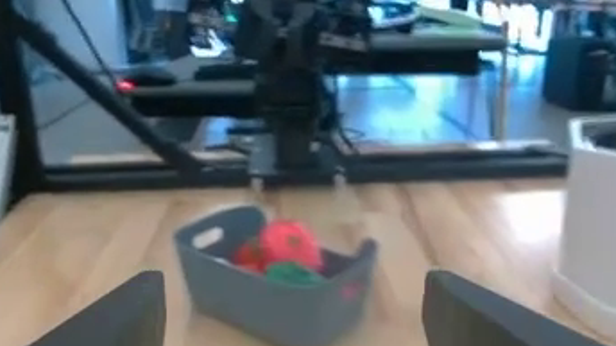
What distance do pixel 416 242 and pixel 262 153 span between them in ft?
0.934

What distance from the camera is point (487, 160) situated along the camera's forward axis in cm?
81.4

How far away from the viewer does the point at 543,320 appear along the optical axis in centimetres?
8.8

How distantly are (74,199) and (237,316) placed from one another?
385 mm

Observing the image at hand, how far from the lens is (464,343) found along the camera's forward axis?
0.304 feet

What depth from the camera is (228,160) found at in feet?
2.651

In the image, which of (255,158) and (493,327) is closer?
(493,327)

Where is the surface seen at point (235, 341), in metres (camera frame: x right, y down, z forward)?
(-0.055, 0.126, 0.429)

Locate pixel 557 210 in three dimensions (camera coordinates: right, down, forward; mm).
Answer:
(276, 43, 678)

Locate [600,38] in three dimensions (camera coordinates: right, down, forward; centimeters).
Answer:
(199.7, -91.9, 423.6)

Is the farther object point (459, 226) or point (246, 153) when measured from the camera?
point (246, 153)

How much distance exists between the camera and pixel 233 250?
1.683ft

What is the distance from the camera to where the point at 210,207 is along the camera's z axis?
0.692 metres

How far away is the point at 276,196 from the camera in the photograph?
731 millimetres

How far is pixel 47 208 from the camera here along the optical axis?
2.280 ft

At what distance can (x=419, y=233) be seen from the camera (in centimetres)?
61.4

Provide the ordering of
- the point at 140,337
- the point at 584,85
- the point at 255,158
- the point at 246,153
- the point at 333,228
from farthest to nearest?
1. the point at 584,85
2. the point at 246,153
3. the point at 255,158
4. the point at 333,228
5. the point at 140,337

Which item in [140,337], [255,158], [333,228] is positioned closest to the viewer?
[140,337]

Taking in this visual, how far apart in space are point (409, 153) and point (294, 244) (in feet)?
1.381

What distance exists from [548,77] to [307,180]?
13.925ft

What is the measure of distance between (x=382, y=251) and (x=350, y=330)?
0.149m

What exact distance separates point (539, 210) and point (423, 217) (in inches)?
5.26

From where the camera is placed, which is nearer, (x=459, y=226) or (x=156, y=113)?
(x=459, y=226)
